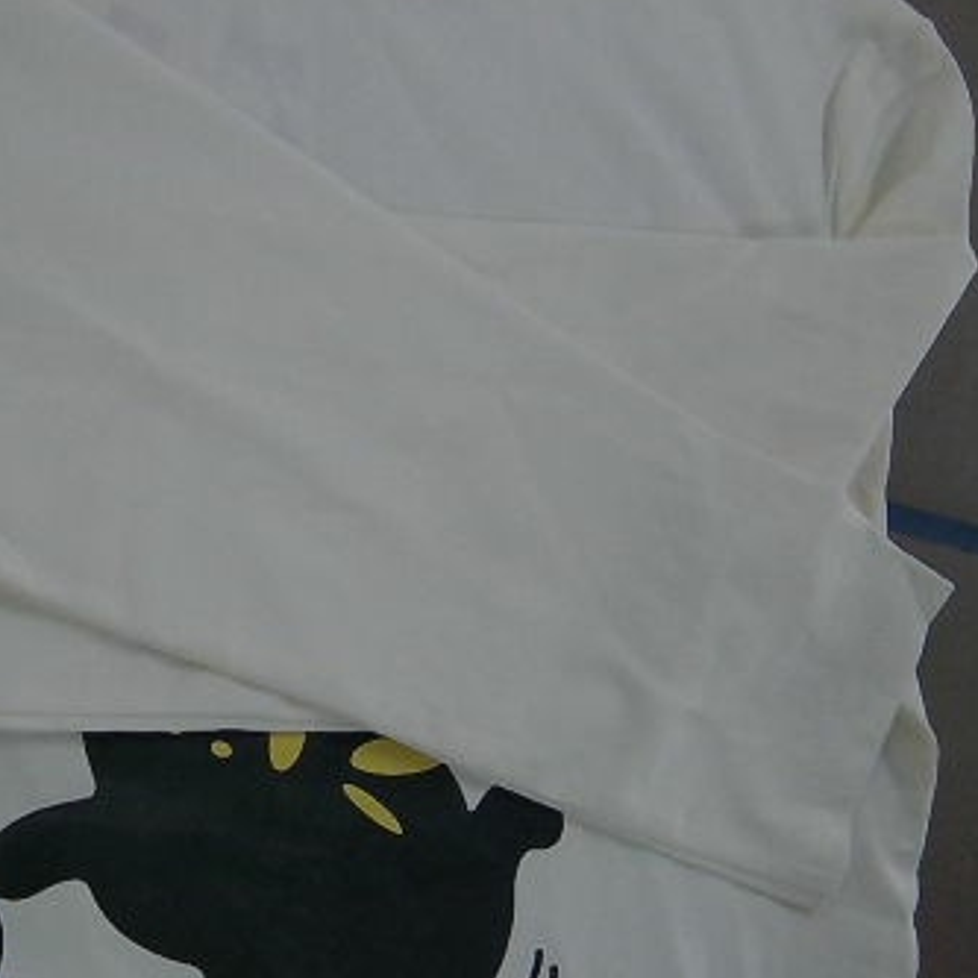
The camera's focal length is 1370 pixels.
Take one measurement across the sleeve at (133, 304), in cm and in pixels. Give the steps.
Actual size ~ 14.1 cm
Edges: (22, 601), (212, 98)
Size in the image = sqrt((212 - 22)**2 + (601 - 98)**2) = 538 px
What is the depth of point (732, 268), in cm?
43.1
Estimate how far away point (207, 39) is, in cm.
35.7
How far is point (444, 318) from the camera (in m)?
0.385
